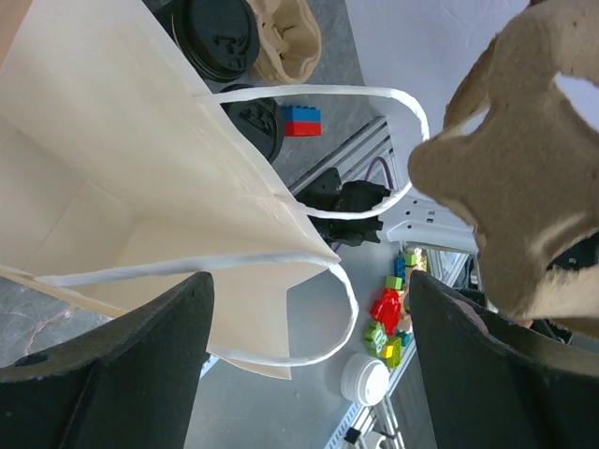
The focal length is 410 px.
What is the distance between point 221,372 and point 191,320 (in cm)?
46.9

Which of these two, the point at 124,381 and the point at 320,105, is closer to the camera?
the point at 124,381

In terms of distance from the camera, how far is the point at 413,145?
0.839m

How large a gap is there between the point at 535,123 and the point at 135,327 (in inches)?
4.10

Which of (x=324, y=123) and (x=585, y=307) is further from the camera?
(x=324, y=123)

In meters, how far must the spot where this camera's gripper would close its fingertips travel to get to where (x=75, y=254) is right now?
0.336

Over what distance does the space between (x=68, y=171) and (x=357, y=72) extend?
537 millimetres

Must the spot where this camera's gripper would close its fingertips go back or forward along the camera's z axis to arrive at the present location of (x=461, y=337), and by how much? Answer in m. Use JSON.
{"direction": "back", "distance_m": 0.059}

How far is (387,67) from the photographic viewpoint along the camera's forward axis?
2.497 ft

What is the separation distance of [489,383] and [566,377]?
1.02 inches

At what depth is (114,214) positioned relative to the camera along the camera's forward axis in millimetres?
427

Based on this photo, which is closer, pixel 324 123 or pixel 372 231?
pixel 372 231

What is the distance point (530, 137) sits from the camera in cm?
9.6

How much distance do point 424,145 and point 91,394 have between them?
11.0cm

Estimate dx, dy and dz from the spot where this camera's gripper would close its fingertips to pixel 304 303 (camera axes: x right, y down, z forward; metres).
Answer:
(0.006, 0.114, 0.530)

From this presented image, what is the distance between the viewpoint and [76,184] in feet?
1.301

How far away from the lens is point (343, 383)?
0.778 meters

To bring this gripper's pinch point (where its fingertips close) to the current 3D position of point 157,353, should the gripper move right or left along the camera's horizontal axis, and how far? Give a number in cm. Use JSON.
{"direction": "left", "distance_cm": 3.6}

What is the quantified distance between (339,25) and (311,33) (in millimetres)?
198

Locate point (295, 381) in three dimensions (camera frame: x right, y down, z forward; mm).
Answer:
(-6, 261, 671)

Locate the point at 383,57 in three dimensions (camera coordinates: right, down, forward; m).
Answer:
(0.159, -0.315, 0.755)

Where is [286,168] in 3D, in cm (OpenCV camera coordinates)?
(-1.8, -8.5, 62.1)

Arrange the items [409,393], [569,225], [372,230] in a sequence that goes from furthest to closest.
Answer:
[409,393] > [372,230] > [569,225]

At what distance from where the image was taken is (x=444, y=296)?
107 millimetres

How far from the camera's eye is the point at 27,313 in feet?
1.227

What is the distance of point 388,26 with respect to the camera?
71.7cm

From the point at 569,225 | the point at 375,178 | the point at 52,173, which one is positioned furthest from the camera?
the point at 375,178
